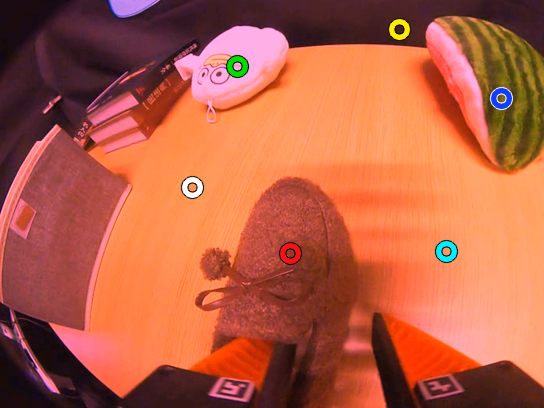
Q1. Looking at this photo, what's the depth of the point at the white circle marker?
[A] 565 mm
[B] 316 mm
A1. B

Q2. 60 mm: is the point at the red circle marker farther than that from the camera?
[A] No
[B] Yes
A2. B

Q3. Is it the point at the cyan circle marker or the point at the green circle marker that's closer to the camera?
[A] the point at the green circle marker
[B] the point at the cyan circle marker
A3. B

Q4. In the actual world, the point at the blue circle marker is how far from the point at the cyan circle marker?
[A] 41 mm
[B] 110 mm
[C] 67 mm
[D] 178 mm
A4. D

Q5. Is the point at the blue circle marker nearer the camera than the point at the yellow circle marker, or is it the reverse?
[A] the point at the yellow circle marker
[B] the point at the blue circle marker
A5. B

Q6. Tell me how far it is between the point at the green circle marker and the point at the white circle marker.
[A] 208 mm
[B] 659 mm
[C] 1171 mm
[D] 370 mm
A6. A

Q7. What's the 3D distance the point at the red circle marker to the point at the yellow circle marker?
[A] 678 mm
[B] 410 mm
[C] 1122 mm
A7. A

